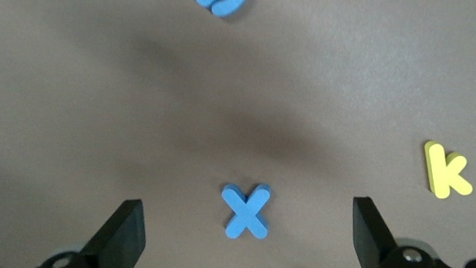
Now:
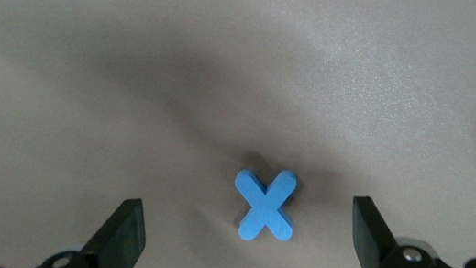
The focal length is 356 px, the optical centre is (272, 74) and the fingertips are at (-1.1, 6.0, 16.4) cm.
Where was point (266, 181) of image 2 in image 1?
[246, 193]
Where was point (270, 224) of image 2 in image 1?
[250, 226]
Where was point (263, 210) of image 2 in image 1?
[244, 215]
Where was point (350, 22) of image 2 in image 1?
[310, 67]
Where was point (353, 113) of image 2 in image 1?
[315, 138]
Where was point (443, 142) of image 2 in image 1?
[389, 161]
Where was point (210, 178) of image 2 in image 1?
[202, 190]
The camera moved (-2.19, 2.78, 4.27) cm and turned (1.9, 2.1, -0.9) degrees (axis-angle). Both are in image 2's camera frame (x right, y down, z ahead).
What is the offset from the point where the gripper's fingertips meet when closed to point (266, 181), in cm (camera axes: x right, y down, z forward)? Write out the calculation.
Same point in image 1: (246, 193)
Lens distortion: small
With the camera's turn undone = (246, 193) rotated by (-1.9, -2.1, 0.9) degrees = (230, 206)
Shift in x = 230 − 266 = -36 px
Pixels from centre = 230 − 272 = -42 px
Depth = (focal length × move right − pixels from centre × move ahead) / shift = (356 × (-2.19) − (-42) × 4.27) / (-36) = (-779.64 − (-179.34)) / (-36) = -600.3 / (-36) = 16.7 cm
Right of the camera = (x − centre x) × depth / focal length = (266 − 272) × 16.7 / 356 = -0.3 cm
Down from the camera = (y − centre y) × depth / focal length = (181 − 74) × 16.7 / 356 = 5.0 cm
Offset = (right, down, depth) − fingertips = (-0.3, 5.0, 16.7) − (-1.1, 6.0, 16.4) = (0.8, -1.0, 0.3) cm
Between the fingers? yes
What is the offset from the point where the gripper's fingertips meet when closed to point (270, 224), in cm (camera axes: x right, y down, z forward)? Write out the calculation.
Same point in image 1: (250, 226)
Lens distortion: small
With the camera's turn undone = (250, 226) rotated by (-1.9, -2.1, 0.9) degrees = (234, 240)
Shift in x = 234 − 270 = -36 px
Pixels from centre = 234 − 272 = -38 px
Depth = (focal length × move right − pixels from centre × move ahead) / shift = (356 × (-2.19) − (-38) × 4.27) / (-36) = (-779.64 − (-162.26)) / (-36) = -617.38 / (-36) = 17.1 cm
Right of the camera = (x − centre x) × depth / focal length = (270 − 272) × 17.1 / 356 = -0.1 cm
Down from the camera = (y − centre y) × depth / focal length = (224 − 74) × 17.1 / 356 = 7.2 cm
Offset = (right, down, depth) − fingertips = (-0.1, 7.2, 17.1) − (-1.1, 6.0, 16.4) = (1.0, 1.2, 0.7) cm
Between the fingers? maybe
